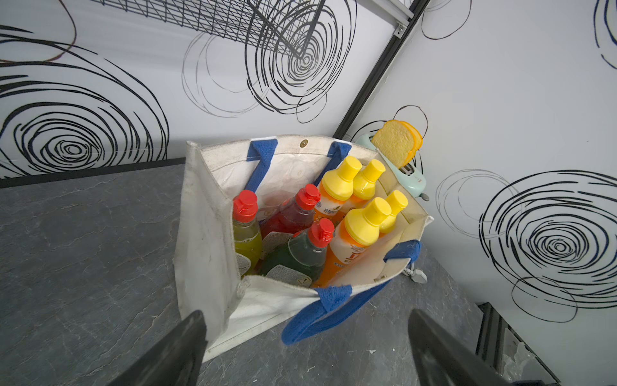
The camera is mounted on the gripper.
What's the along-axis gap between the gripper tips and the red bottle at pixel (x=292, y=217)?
0.200 m along the approach axis.

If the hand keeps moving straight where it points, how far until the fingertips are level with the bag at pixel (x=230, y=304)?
0.039 m.

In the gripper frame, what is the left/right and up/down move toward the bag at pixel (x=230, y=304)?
To line the gripper up with the bag at pixel (x=230, y=304) in its own frame, it should move 0.053 m to the left and 0.043 m down.

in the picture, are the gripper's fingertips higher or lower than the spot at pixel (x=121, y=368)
In the picture, the gripper's fingertips appear higher than the spot at pixel (x=121, y=368).

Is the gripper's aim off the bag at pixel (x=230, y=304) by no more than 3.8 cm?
no

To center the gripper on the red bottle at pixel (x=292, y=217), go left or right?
Left, no doubt.

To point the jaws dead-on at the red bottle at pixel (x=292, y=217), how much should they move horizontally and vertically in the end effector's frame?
Move the gripper 0.020 m to the left and 0.079 m down.

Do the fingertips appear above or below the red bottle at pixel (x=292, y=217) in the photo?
In the photo, the fingertips are below the red bottle at pixel (x=292, y=217).

